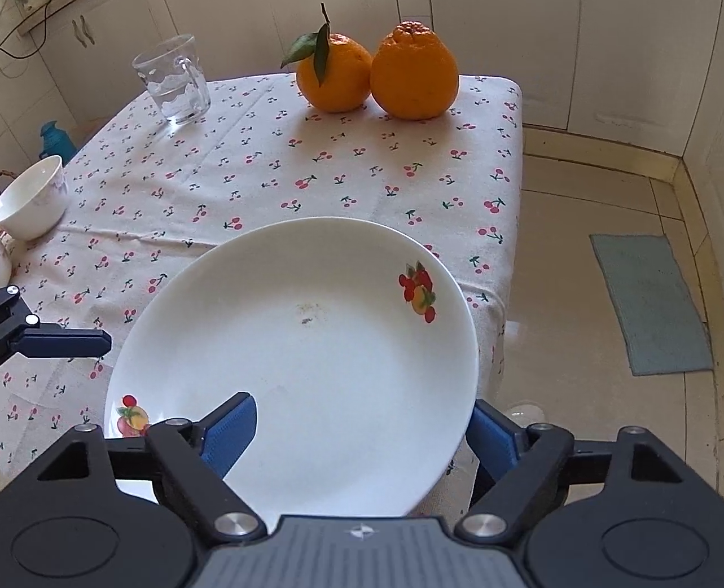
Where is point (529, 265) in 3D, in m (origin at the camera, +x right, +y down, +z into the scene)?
(0.383, -0.067, 0.915)

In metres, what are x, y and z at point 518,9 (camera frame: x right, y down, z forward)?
(0.379, -0.696, 0.804)

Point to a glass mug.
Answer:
(173, 79)

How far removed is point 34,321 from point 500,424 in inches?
8.82

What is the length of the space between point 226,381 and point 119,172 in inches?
13.74

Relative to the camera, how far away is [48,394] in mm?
241

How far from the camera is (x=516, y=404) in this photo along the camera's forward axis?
73.7cm

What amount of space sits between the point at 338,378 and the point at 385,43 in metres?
0.287

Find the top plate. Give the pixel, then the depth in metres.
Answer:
(308,353), 0.200 metres

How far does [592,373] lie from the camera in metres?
0.736

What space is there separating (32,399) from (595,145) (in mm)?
1314

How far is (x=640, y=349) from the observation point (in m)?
0.739

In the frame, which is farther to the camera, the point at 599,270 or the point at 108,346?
the point at 599,270

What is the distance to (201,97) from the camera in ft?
1.427

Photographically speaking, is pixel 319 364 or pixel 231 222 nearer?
pixel 319 364

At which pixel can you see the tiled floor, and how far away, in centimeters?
[574, 268], 88.8 centimeters

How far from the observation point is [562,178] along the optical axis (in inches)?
41.91

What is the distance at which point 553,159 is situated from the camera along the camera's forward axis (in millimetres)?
1117

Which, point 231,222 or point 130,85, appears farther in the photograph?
point 130,85

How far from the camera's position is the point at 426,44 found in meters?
0.304
